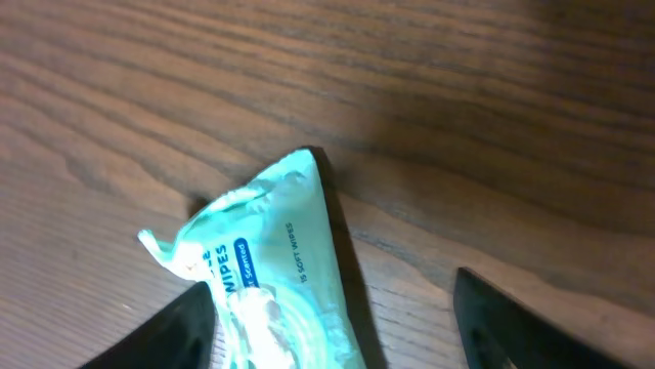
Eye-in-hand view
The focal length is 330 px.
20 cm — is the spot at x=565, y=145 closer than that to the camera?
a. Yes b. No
a
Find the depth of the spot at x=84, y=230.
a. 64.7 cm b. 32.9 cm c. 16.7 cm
c
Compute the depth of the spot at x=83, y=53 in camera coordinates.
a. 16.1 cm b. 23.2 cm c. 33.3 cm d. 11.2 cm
a
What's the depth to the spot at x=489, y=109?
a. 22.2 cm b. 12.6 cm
b
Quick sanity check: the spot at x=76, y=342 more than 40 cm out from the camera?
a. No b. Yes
a
